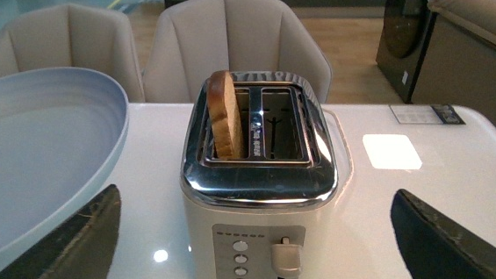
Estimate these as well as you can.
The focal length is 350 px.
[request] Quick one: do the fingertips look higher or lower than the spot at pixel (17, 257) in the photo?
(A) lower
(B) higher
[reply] (B)
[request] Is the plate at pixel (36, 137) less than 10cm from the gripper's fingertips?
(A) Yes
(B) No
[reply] (B)
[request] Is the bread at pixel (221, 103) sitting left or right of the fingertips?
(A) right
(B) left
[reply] (B)
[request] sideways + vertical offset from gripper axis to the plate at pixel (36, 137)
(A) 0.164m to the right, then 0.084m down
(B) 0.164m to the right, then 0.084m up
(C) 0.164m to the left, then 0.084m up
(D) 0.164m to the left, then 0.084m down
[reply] (D)
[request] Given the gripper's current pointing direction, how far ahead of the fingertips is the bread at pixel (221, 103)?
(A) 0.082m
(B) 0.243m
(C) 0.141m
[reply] (B)
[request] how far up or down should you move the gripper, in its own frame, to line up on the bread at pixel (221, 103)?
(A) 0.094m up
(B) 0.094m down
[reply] (B)
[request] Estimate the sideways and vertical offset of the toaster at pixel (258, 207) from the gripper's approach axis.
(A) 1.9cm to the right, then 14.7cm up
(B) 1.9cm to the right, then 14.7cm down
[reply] (B)
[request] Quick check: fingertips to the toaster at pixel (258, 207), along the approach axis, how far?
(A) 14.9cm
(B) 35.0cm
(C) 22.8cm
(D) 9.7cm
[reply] (A)
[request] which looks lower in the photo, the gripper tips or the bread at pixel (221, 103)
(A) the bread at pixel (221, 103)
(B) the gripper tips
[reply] (B)
